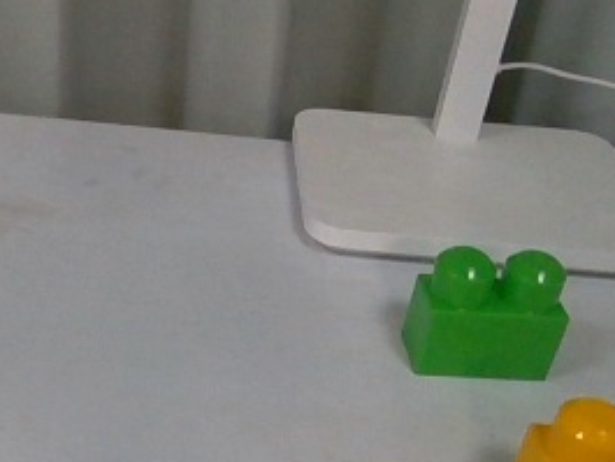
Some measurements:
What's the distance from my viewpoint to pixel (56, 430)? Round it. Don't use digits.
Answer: thirty-seven centimetres
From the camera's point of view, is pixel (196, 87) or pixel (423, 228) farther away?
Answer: pixel (196, 87)
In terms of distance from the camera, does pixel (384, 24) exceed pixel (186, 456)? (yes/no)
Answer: yes
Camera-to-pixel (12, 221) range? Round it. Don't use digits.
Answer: fifty-one centimetres
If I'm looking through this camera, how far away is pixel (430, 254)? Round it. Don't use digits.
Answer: fifty-two centimetres
